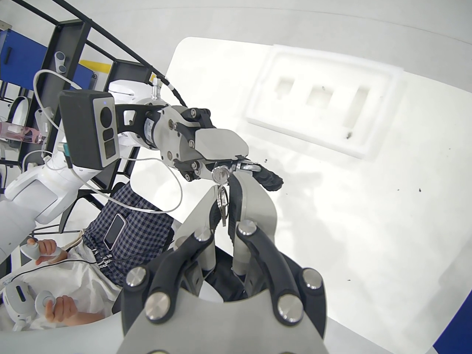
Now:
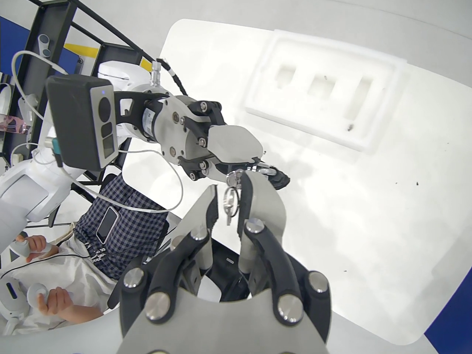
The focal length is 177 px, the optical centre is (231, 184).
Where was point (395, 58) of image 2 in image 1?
[391, 66]
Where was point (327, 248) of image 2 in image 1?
[329, 256]
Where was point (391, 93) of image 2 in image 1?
[388, 101]
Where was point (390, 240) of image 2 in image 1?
[394, 247]
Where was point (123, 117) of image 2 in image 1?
[127, 126]
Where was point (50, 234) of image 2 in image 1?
[59, 240]
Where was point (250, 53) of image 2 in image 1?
[251, 67]
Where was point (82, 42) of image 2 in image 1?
[96, 59]
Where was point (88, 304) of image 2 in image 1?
[93, 310]
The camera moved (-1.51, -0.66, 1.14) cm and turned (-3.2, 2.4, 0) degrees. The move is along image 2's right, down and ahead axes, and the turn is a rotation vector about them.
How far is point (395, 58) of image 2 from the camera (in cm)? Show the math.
In image 1: (391, 66)
Lens distortion: too large to triangulate
Depth ≈ 33.8 cm
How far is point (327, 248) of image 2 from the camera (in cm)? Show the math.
In image 1: (329, 256)
Lens distortion: small
Corrected for the turn = (329, 256) rotated by (3.2, -2.4, 0) degrees = (318, 243)
Disparity in x = 318 - 327 = -9 px, too small to triangulate
Depth ≈ 42.7 cm
